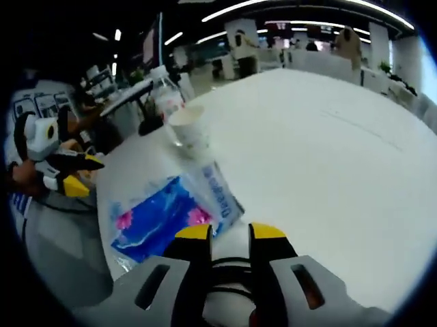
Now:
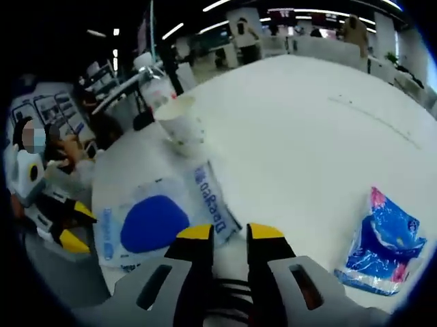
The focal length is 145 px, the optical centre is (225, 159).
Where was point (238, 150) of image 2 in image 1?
[239, 154]
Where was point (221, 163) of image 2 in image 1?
[224, 164]
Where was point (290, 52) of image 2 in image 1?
[285, 65]
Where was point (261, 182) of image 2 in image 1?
[258, 179]
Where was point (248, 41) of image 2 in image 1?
[245, 53]
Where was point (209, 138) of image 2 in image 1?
[213, 143]
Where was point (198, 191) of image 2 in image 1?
[206, 184]
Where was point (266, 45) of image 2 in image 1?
[262, 57]
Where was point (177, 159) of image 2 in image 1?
[185, 160]
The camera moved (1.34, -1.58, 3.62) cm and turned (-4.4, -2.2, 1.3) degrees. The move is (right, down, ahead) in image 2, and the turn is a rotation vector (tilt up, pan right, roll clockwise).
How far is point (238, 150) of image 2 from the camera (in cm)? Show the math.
In image 1: (239, 154)
Lens distortion: small
With the camera's turn undone = (239, 154) rotated by (4.4, 2.2, -1.3) degrees = (244, 142)
Disparity in y = 142 - 150 = -8 px, too small to triangulate
Depth by eye: about 20.7 cm
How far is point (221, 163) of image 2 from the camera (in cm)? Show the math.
In image 1: (224, 164)
Lens distortion: small
With the camera's turn undone = (224, 164) rotated by (4.4, 2.2, -1.3) degrees = (230, 153)
Disparity in y = 153 - 163 = -10 px
Pixels from centre = 153 - 159 = -6 px
Depth = (focal length * move down - pixels from centre * move ahead) / disparity = (145 * (-1.58) - (-6) * 3.62) / (-10) = (-229.1 - (-21.72)) / (-10) = -207.38 / (-10) = 20.7 cm
